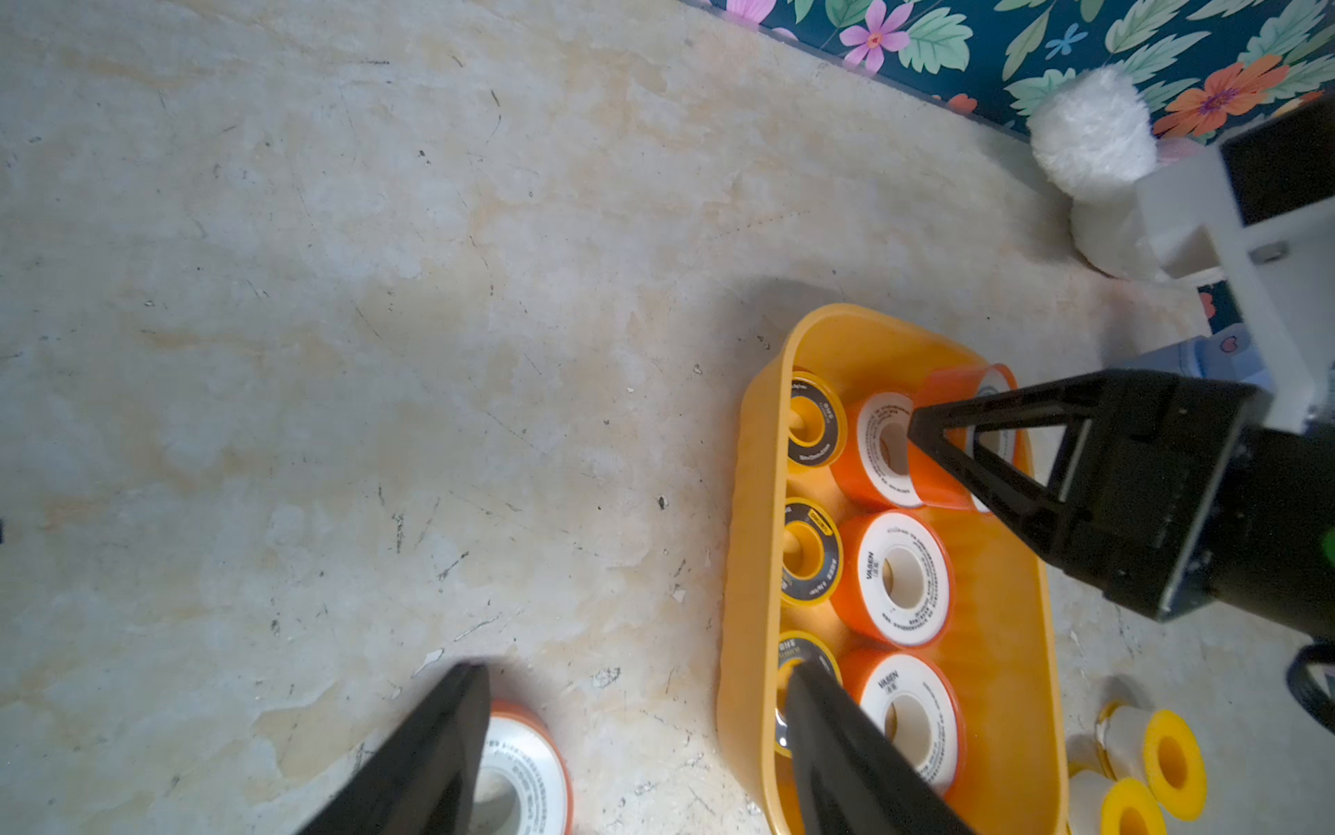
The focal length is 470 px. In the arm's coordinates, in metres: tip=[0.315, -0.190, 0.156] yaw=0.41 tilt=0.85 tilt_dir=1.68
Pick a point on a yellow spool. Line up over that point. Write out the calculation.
Yellow spool: at (1147, 740)
Going straight down, the gripper lands at: (552, 628)
Error right in the picture ≈ 0.374 m
Error up in the picture ≈ -0.069 m
Picture right, in the arm's axes = (cos(yaw), sin(yaw)) = (cos(0.41), sin(0.41)) = (0.917, 0.399)
Picture up, in the arm's axes = (-sin(yaw), cos(yaw)) = (-0.399, 0.917)
Move = error right · picture right + error up · picture up = 0.374 · (0.917, 0.399) + (-0.069) · (-0.399, 0.917) = (0.370, 0.086) m
New position = tip + move = (0.315, -0.190) + (0.370, 0.086) = (0.685, -0.104) m
Length of the move = √(0.370² + 0.086²) = 0.380 m
Already lined up (within 0.02 m)? 0.380 ≥ 0.02, so no
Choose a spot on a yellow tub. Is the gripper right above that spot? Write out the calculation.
Yellow tub: at (869, 352)
Going straight down, the gripper lands at: (552, 628)
Error right in the picture ≈ 0.164 m
Error up in the picture ≈ 0.137 m
Picture right, in the arm's axes = (cos(yaw), sin(yaw)) = (cos(0.41), sin(0.41)) = (0.917, 0.399)
Picture up, in the arm's axes = (-sin(yaw), cos(yaw)) = (-0.399, 0.917)
Move = error right · picture right + error up · picture up = 0.164 · (0.917, 0.399) + 0.137 · (-0.399, 0.917) = (0.096, 0.191) m
New position = tip + move = (0.315, -0.190) + (0.096, 0.191) = (0.411, 0.001) m
Length of the move = √(0.096² + 0.191²) = 0.214 m
Lined up (within 0.02 m)? 0.214 ≥ 0.02, so no
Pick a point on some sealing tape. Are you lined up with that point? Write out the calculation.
Sealing tape: at (892, 601)
Going straight down, the gripper lands at: (552, 628)
Error right in the picture ≈ 0.175 m
Error up in the picture ≈ 0.010 m
Picture right, in the arm's axes = (cos(yaw), sin(yaw)) = (cos(0.41), sin(0.41)) = (0.917, 0.399)
Picture up, in the arm's axes = (-sin(yaw), cos(yaw)) = (-0.399, 0.917)
Move = error right · picture right + error up · picture up = 0.175 · (0.917, 0.399) + 0.010 · (-0.399, 0.917) = (0.156, 0.079) m
New position = tip + move = (0.315, -0.190) + (0.156, 0.079) = (0.471, -0.111) m
Length of the move = √(0.156² + 0.079²) = 0.175 m
Lined up (within 0.02 m)? 0.175 ≥ 0.02, so no
